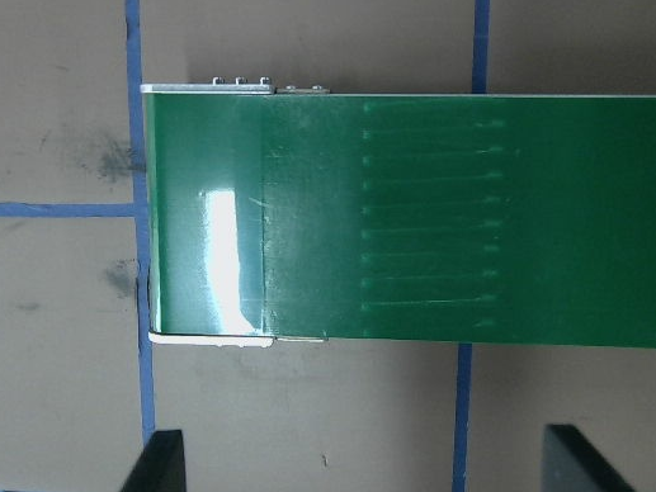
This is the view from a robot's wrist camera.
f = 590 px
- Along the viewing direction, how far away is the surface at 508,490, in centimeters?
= 45.9
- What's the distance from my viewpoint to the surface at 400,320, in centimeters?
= 36.7
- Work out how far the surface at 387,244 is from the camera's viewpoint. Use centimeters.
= 36.0
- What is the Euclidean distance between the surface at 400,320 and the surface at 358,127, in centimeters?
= 12.1
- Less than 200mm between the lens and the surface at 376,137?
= No
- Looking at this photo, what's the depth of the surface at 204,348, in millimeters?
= 449
